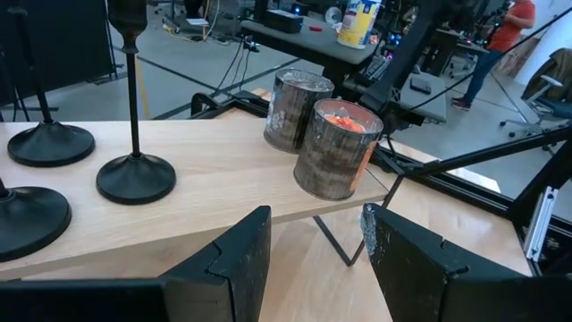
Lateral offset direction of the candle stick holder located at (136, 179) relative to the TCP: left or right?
Left
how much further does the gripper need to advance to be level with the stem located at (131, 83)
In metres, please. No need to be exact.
0.13 metres
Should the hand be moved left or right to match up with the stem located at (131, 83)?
Left
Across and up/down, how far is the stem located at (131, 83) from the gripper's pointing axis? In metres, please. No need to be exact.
Left 0.13 metres / up 0.04 metres
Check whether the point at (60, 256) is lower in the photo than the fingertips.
Yes
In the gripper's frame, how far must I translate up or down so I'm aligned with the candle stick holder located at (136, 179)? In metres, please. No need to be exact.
Down 0.05 metres
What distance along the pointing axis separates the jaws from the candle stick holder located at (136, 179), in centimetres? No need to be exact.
14 centimetres
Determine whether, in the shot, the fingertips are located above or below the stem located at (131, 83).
Below
